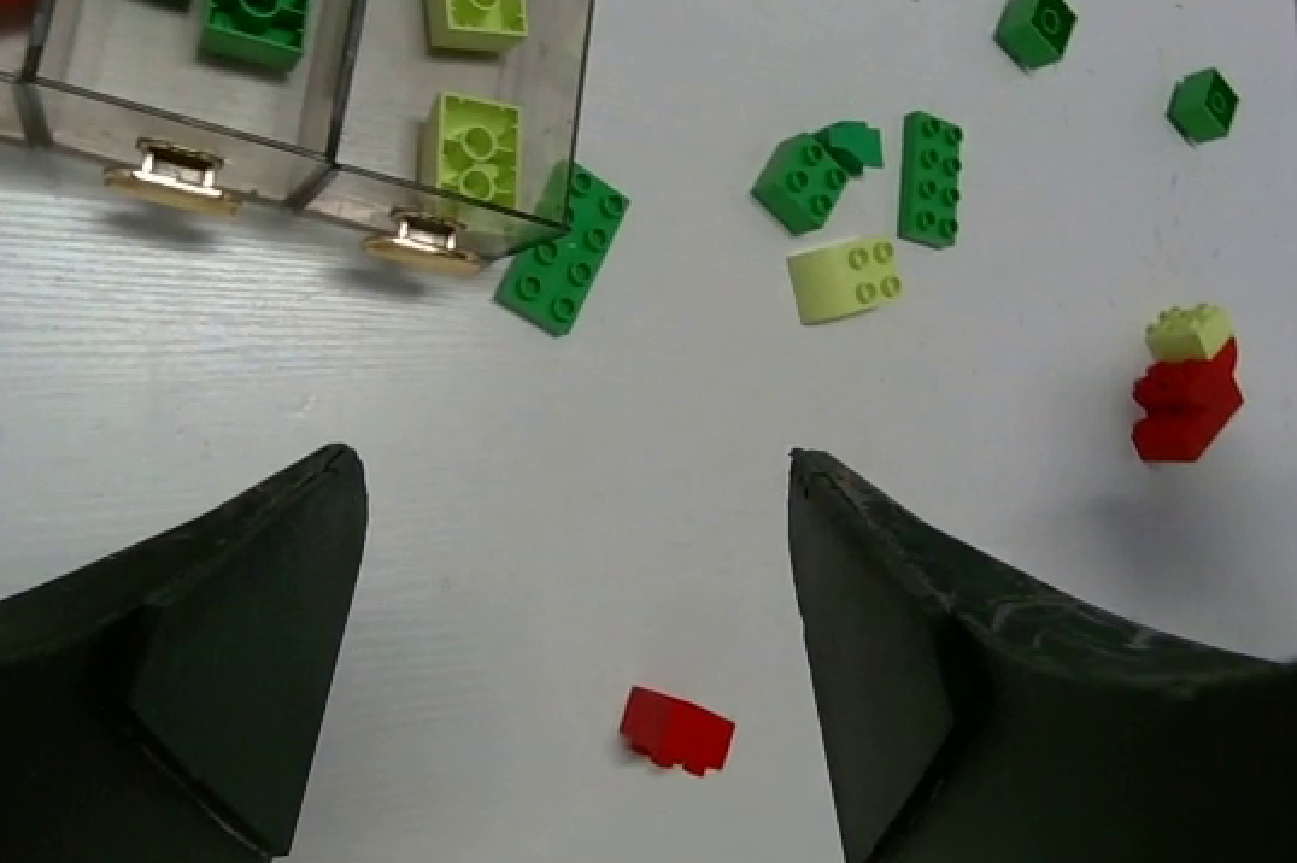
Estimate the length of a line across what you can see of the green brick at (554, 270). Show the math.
Real span ≈ 6.5 cm
Opposite edges: (528, 319), (603, 181)
Span in the image = sqrt((603 - 528)^2 + (319 - 181)^2) = 157 px
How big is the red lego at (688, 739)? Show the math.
Real span ≈ 4.3 cm
Opposite edges: (622, 717), (727, 752)
Span in the image = sqrt((727 - 622)^2 + (752 - 717)^2) = 111 px
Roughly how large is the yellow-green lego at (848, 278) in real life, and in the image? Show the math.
Real span ≈ 5.0 cm
Opposite edges: (795, 291), (896, 267)
Span in the image = sqrt((896 - 795)^2 + (291 - 267)^2) = 104 px
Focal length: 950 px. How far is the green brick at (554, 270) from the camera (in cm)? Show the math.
Distance from the camera = focal length * real span / span in the image = 950 * 6.5 / 157 = 39.3 cm
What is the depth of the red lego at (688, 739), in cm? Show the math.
Distance from the camera = focal length * real span / span in the image = 950 * 4.3 / 111 = 36.8 cm
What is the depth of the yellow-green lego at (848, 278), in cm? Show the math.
Distance from the camera = focal length * real span / span in the image = 950 * 5.0 / 104 = 45.7 cm
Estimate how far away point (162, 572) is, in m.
0.093
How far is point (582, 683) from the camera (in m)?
0.375
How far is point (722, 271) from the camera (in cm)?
42.0
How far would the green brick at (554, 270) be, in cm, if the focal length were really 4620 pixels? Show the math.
Distance from the camera = focal length * real span / span in the image = 4620 * 6.5 / 157 = 191.3 cm
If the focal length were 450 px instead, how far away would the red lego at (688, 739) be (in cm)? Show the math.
Distance from the camera = focal length * real span / span in the image = 450 * 4.3 / 111 = 17.4 cm
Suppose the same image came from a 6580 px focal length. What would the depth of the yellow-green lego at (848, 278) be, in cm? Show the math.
Distance from the camera = focal length * real span / span in the image = 6580 * 5.0 / 104 = 316.3 cm
